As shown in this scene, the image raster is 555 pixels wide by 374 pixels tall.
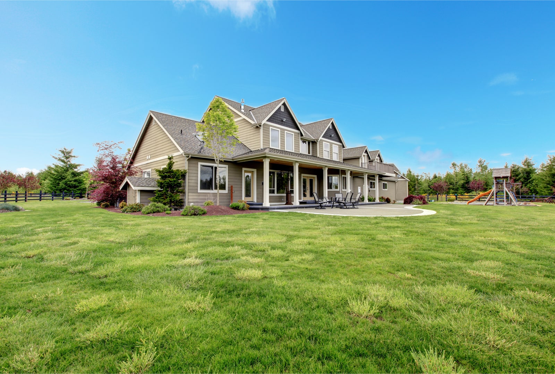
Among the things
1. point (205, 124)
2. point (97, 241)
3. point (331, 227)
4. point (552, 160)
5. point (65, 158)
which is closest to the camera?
point (97, 241)

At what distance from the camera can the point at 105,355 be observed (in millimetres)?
1667

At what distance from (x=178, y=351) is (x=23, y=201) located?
35.7 meters

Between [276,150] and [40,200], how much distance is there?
29393 mm

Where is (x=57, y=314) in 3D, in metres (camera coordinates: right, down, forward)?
(-2.11, 1.22, 2.23)

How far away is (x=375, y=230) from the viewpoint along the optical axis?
670 cm

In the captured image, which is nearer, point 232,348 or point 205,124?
point 232,348

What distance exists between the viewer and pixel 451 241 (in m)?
5.32

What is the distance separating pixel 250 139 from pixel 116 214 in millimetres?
9928

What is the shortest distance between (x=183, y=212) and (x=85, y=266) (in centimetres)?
796

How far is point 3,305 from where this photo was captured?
239 cm

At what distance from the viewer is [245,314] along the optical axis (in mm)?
2191

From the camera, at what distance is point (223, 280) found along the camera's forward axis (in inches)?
118

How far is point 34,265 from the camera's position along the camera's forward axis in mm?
3623

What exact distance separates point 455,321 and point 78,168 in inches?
1958

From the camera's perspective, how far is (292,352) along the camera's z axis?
1.69 meters

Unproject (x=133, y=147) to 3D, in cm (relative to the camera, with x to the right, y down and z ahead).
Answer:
(-1223, -330, 1970)

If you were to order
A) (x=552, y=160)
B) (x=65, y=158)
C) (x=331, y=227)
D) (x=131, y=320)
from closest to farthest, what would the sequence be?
(x=131, y=320), (x=331, y=227), (x=552, y=160), (x=65, y=158)

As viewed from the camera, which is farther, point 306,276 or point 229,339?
point 306,276

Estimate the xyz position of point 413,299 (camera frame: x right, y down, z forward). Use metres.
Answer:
(1.47, 1.21, 2.52)

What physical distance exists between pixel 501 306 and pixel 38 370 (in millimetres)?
3896

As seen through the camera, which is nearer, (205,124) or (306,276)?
(306,276)

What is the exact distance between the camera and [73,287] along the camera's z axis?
2840 mm
